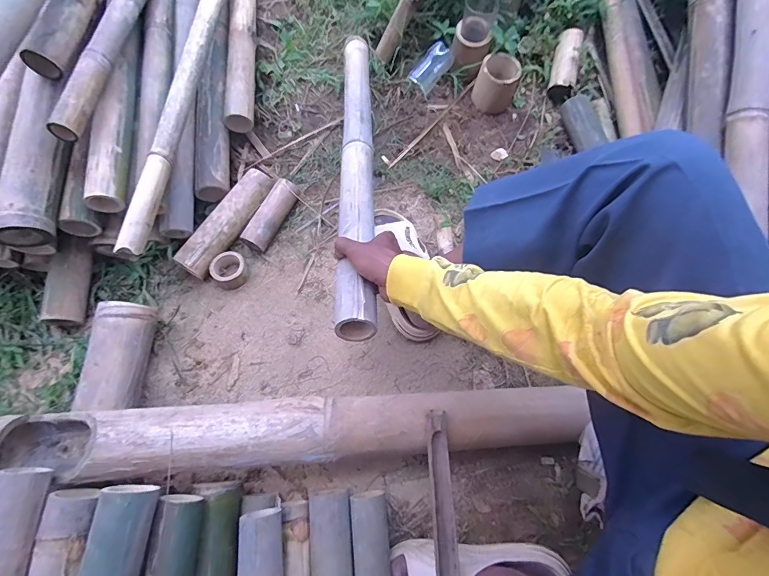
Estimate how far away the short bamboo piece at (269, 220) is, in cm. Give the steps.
Edges: (292, 183), (250, 247)
Physical span ≈ 15.3 cm
Apparent span = √((292 - 250)² + (247 - 183)²) = 77 px
Focal length ≈ 400 px
Distance = focal length × physical span / apparent span = 400 × 15.3 / 77 = 79.5 cm
